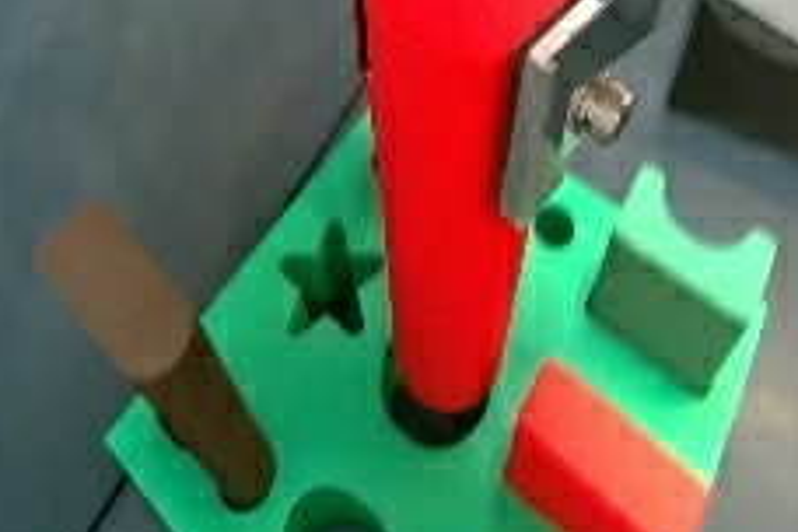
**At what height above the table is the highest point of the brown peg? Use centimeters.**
15.2 centimetres.

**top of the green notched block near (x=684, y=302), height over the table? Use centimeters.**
10.1 centimetres.

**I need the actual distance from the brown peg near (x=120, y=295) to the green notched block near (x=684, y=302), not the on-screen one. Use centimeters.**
21.2 centimetres.

